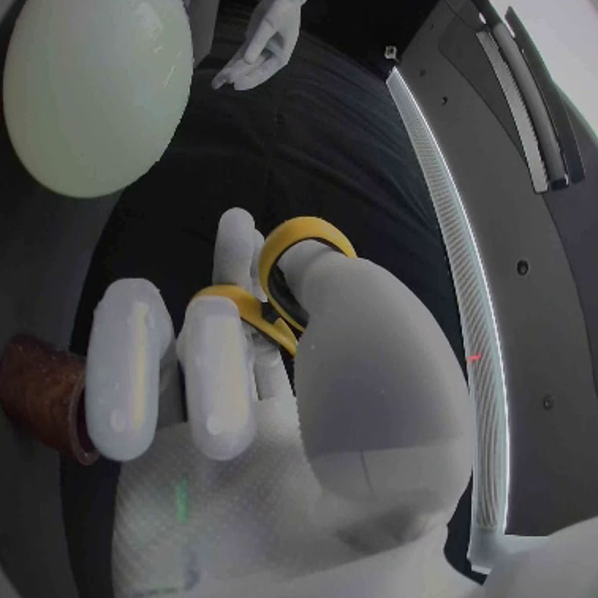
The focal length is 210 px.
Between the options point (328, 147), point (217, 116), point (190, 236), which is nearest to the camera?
point (190, 236)

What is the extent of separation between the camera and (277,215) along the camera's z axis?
770 millimetres

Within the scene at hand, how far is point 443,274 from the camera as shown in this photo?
50.44 inches

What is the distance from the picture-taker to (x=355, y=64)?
1833 mm

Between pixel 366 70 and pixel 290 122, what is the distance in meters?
1.949

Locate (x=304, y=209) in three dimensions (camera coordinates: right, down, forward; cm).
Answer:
(2.3, -29.1, 83.8)

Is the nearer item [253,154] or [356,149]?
[253,154]

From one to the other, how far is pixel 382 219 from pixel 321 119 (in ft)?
1.980

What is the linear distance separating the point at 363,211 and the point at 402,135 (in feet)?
4.173

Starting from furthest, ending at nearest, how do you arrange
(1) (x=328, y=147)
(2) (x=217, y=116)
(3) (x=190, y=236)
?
(1) (x=328, y=147) → (2) (x=217, y=116) → (3) (x=190, y=236)

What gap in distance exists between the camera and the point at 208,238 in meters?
0.630

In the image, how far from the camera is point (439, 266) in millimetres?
1276

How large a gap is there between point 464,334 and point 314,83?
174.9cm

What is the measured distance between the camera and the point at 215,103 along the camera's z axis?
2.610 feet

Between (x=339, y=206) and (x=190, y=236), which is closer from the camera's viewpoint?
(x=190, y=236)

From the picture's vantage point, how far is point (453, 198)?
1.308 meters

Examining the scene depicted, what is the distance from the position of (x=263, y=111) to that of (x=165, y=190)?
0.618 m

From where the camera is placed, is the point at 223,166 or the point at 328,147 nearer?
the point at 223,166

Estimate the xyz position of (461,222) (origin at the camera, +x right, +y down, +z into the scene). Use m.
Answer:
(1.181, -0.442, 1.252)

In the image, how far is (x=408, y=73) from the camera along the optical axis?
1.683 metres

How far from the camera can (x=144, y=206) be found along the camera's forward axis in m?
0.558

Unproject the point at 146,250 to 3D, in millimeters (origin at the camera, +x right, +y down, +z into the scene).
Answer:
(-455, -114, 534)

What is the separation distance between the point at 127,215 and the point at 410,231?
4.628 ft
